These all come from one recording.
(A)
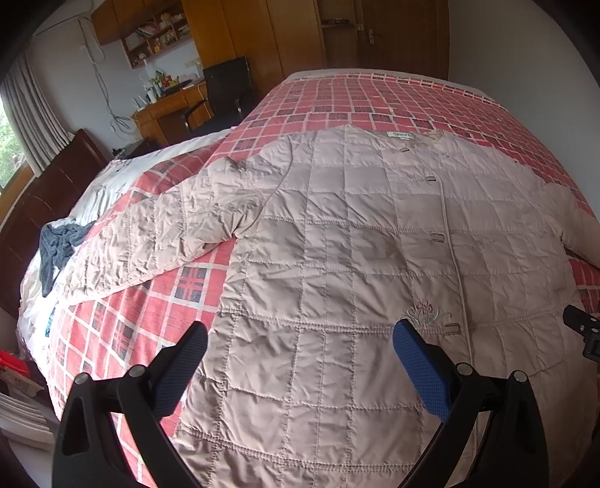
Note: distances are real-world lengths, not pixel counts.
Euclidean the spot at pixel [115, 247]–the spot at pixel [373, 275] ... 0.38 m
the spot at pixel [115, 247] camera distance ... 0.28 m
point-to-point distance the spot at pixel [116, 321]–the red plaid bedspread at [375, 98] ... 0.74 m
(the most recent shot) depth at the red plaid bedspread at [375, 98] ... 0.50 m
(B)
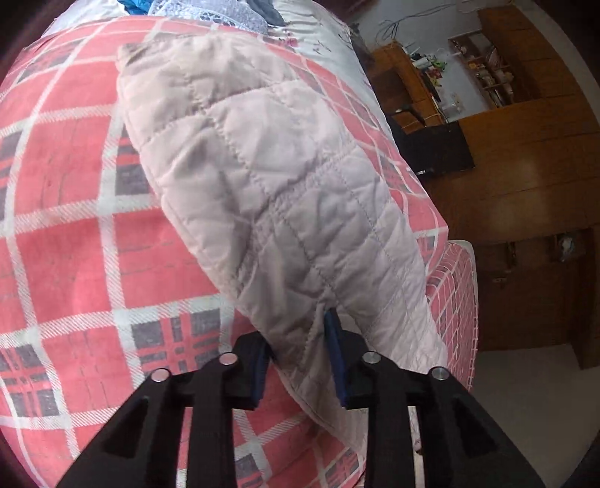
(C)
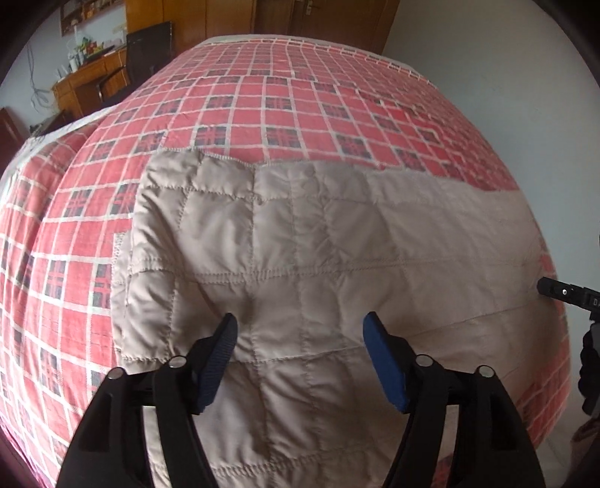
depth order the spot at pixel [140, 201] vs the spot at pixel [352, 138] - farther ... the spot at pixel [352, 138]
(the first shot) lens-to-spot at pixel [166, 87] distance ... 2.02 m
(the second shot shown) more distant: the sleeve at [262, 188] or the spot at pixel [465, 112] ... the spot at pixel [465, 112]
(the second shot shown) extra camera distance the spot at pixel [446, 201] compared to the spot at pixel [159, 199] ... 1.60 m
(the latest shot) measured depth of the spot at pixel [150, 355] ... 0.10 m
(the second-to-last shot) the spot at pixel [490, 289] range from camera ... 1.89 m
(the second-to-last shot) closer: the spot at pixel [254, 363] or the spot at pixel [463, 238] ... the spot at pixel [254, 363]
